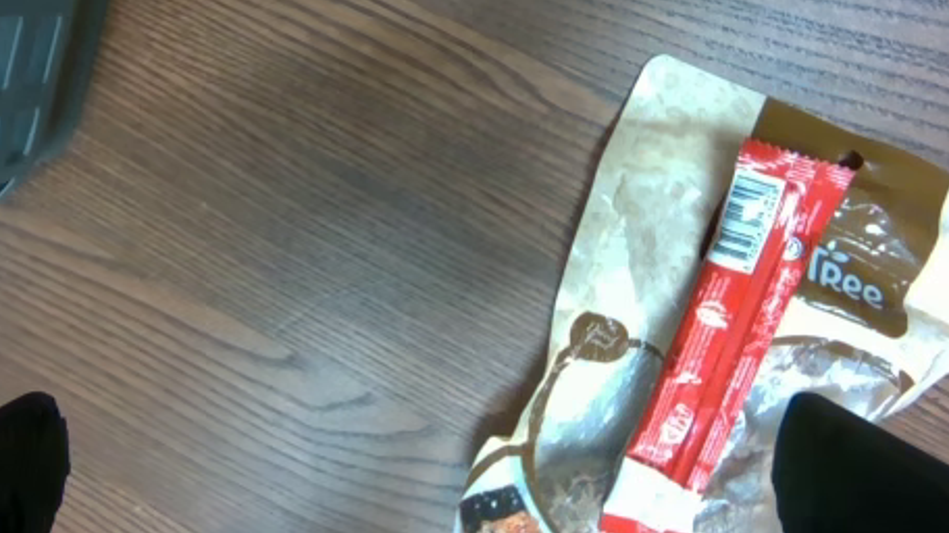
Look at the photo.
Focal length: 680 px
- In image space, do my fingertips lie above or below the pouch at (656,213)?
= below
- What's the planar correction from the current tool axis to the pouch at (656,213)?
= right: 91 millimeters, then down: 43 millimeters
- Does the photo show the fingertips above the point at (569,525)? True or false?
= true
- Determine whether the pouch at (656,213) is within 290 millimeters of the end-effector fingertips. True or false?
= true
